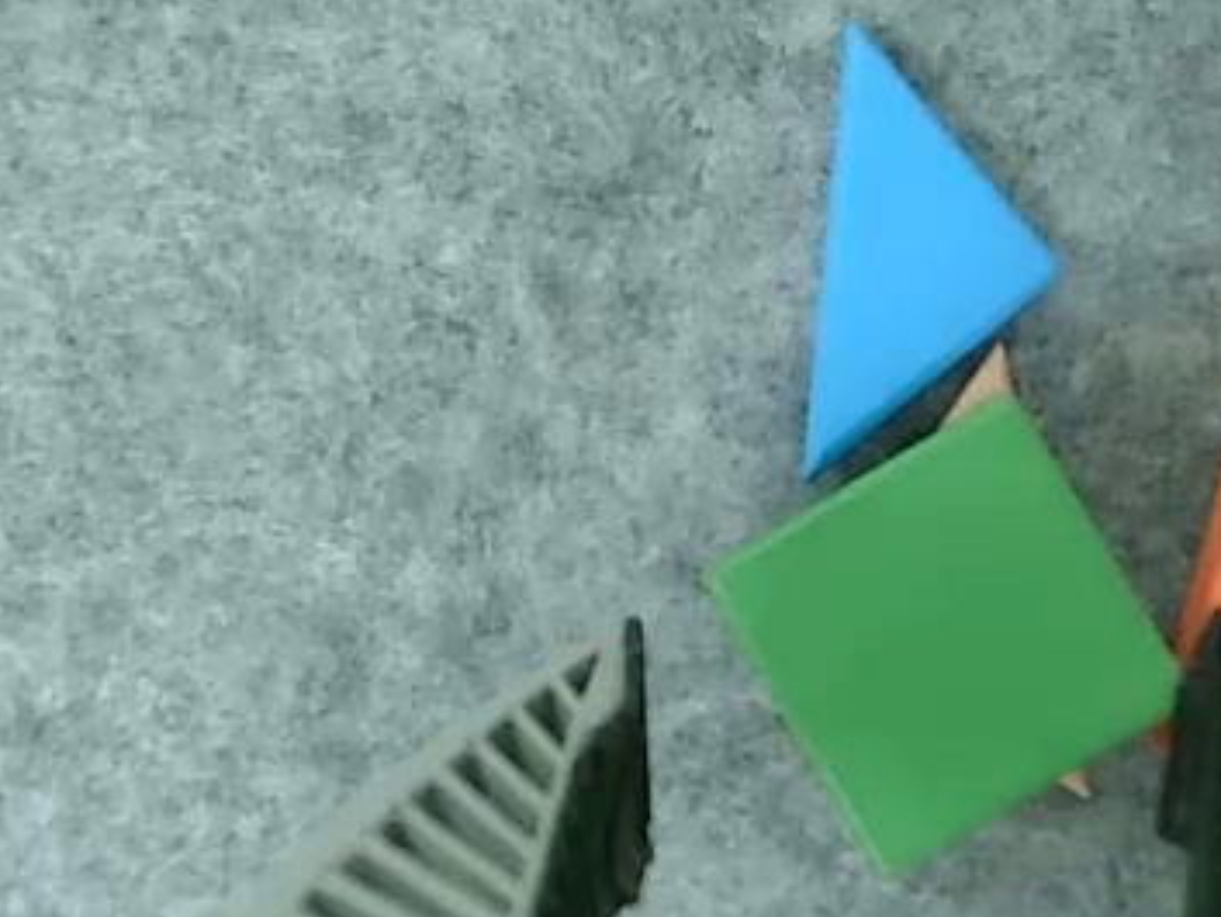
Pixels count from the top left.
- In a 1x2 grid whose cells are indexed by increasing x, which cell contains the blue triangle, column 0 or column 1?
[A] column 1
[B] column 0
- [A] column 1
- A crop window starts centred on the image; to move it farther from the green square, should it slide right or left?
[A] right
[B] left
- [B] left
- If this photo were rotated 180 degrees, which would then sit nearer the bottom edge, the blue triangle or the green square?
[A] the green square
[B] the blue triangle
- [B] the blue triangle
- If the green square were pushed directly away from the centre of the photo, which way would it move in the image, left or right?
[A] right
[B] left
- [A] right
